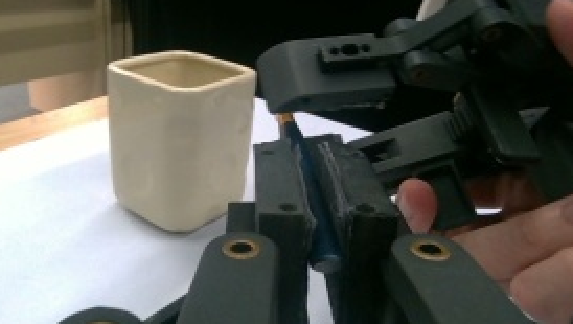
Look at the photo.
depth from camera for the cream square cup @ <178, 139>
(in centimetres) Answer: The depth is 28 centimetres.
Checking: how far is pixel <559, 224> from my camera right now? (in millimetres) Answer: Roughly 148 millimetres.
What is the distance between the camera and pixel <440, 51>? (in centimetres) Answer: 16 centimetres from the camera.
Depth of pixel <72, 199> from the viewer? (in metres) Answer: 0.34 metres, roughly.
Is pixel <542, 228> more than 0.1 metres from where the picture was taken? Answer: yes
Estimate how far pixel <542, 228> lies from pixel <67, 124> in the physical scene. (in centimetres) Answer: That's roughly 48 centimetres.
